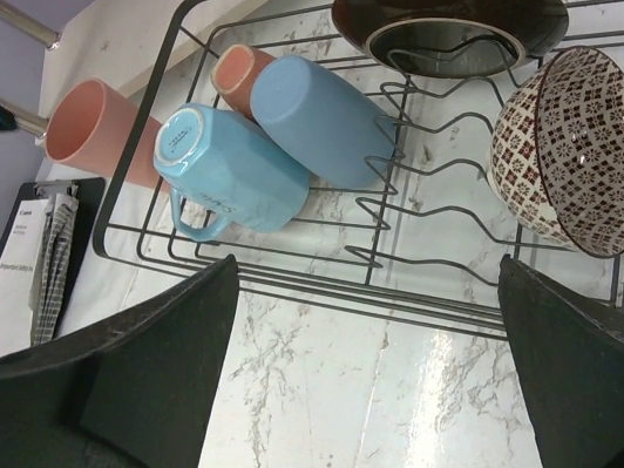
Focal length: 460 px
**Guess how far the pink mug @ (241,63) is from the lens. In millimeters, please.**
about 360 millimeters

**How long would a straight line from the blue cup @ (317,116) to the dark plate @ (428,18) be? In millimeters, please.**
about 94 millimeters

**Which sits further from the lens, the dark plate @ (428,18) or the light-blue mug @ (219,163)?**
the light-blue mug

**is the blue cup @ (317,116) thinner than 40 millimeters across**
no

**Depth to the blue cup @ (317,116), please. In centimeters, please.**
about 30.6 centimeters

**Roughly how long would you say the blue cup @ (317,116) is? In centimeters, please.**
about 9.8 centimeters

